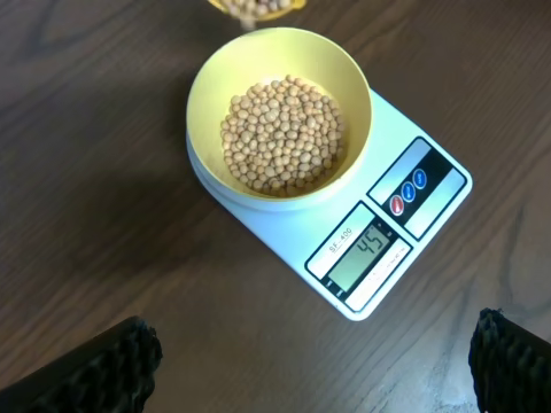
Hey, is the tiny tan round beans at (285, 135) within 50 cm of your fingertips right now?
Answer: yes
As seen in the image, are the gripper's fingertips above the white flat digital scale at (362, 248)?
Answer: no
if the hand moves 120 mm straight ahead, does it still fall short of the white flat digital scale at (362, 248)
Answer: yes
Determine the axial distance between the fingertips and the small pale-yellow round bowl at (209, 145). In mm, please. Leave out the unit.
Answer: 180
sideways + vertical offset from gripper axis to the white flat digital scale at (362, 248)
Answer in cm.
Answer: right 3.5; down 8.1
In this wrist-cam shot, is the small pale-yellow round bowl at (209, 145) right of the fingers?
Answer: no
